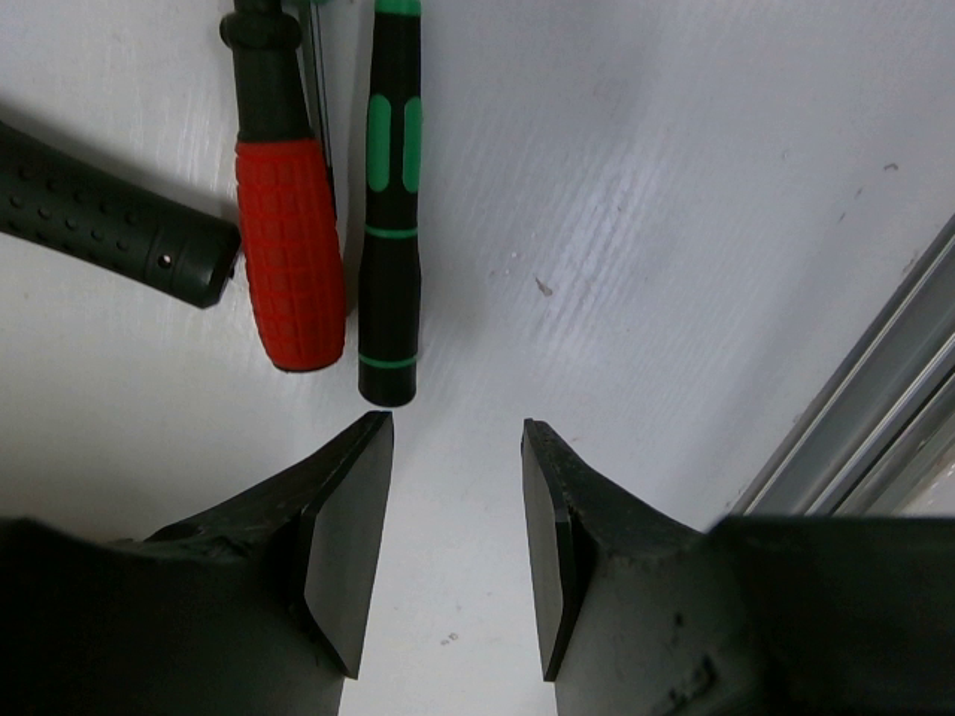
Question: Swinging the camera left or right would put the red screwdriver at <287, 208> closer to the centre of view. Which is it?
Answer: Left

Question: Viewed from the camera, which direction does the black dimpled mallet handle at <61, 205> move if it trades places with the red screwdriver at <287, 208>: left or right?
Answer: Right

Question: If the black dimpled mallet handle tows the longer green-handled flat-blade screwdriver at <390, 276> behind it, which way is the pair heading in the image, left or right?
Answer: Left

